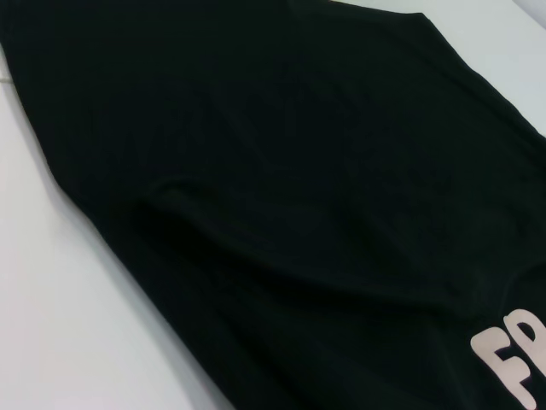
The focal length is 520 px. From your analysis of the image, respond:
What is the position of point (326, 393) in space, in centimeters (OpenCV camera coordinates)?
(2.6, 8.1, 22.9)

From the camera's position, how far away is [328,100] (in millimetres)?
417

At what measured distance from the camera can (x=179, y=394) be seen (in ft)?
0.688

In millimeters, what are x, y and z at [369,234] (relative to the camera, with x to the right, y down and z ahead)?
(64, 17, 326)

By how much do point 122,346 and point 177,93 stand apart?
0.601 ft

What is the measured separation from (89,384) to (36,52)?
20.4cm

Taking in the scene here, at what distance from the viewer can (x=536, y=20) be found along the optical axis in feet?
3.101

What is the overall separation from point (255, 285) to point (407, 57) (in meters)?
0.367

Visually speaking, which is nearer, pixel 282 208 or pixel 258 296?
pixel 258 296

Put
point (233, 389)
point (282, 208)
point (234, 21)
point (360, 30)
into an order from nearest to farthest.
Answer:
point (233, 389), point (282, 208), point (234, 21), point (360, 30)

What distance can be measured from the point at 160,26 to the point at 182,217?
18.7 centimetres

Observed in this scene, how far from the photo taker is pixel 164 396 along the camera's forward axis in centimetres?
20.7

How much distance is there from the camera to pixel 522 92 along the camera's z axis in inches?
25.42

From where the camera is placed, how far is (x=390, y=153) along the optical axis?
0.409 m

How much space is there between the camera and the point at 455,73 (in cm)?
54.3

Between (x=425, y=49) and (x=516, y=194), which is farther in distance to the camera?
(x=425, y=49)

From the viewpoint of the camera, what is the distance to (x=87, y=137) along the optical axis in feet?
0.925

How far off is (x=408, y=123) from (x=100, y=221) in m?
0.291

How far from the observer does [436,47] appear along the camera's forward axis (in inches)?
22.32

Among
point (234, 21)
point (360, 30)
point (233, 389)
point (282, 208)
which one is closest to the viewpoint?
point (233, 389)

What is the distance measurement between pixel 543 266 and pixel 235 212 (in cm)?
24.6

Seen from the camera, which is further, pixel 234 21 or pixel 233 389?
pixel 234 21

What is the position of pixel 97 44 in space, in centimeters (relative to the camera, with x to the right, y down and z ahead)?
(-10.9, -10.5, 33.7)
